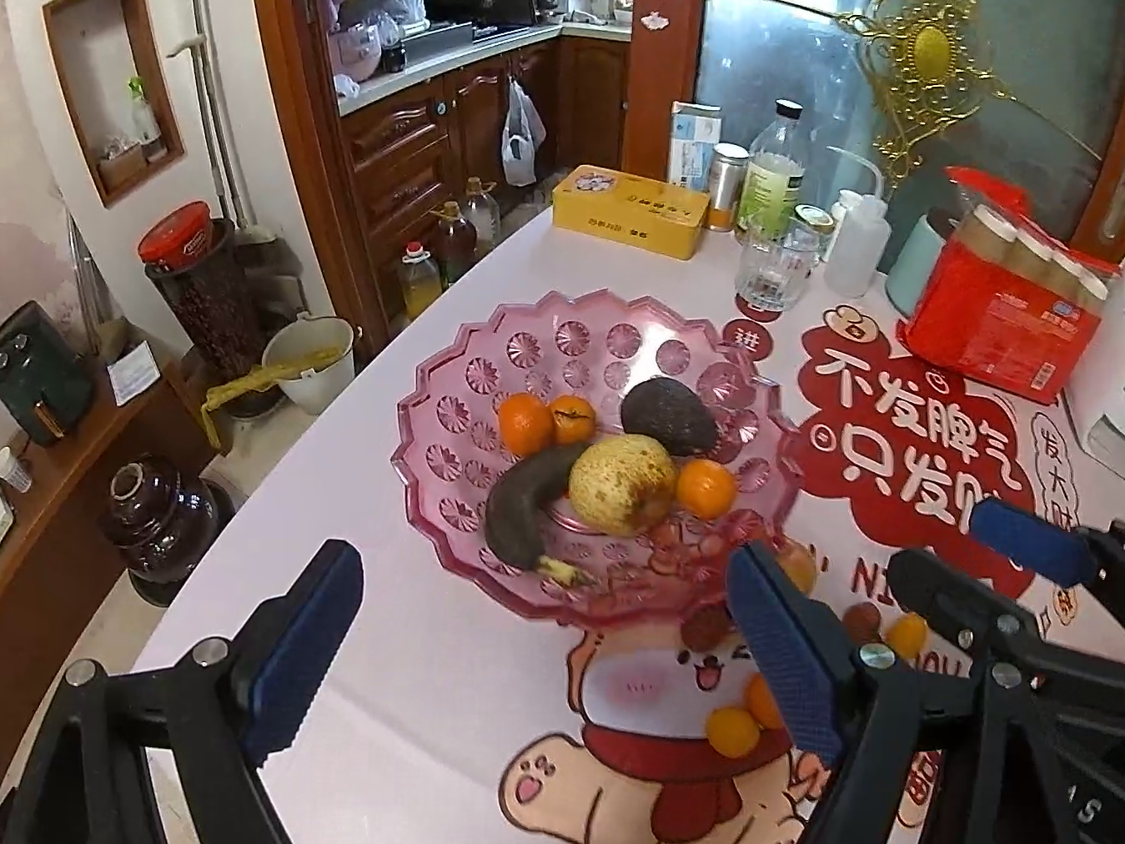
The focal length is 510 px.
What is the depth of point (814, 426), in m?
0.419
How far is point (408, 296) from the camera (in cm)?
152.7
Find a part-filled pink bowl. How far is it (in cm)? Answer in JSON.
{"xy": [590, 347], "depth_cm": 42.7}
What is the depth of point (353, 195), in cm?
113.4
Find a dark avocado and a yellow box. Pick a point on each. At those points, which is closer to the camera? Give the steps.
Dark avocado: at (664, 411), depth ≈ 34.9 cm
Yellow box: at (640, 212), depth ≈ 56.0 cm
Compare the depths: 34.9 < 56.0
Closer to the camera: dark avocado
